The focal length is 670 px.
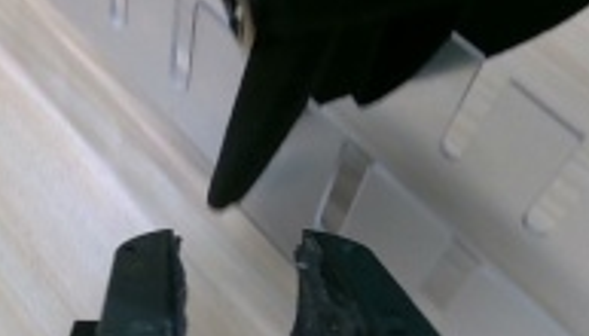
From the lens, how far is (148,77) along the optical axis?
0.258 metres

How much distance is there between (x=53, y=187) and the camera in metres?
0.230

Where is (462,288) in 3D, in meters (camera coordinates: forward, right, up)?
(0.182, 0.043, -0.032)

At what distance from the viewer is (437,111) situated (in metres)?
0.247

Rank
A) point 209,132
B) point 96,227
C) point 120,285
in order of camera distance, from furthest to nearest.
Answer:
1. point 209,132
2. point 96,227
3. point 120,285

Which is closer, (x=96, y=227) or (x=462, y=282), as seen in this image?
(x=462, y=282)

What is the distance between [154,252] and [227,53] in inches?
4.87

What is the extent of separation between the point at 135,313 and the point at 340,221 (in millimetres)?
131

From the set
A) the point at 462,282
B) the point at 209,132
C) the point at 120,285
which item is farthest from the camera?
the point at 209,132

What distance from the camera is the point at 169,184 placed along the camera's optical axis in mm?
245

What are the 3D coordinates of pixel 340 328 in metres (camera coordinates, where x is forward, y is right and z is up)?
(0.084, 0.006, -0.020)

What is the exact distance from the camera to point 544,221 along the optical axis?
23.5cm

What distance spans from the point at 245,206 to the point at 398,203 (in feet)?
0.242

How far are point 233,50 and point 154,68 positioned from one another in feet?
0.172

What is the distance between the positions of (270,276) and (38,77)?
4.88 inches

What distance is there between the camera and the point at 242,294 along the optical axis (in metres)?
0.224

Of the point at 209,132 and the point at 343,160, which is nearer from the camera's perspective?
the point at 343,160

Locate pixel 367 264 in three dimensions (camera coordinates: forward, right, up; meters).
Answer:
(0.097, 0.010, -0.014)

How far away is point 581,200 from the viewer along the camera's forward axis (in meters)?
0.224

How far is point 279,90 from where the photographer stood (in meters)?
0.142

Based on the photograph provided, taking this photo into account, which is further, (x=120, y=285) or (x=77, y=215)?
(x=77, y=215)

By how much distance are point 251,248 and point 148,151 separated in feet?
0.184

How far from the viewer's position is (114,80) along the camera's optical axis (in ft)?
0.885
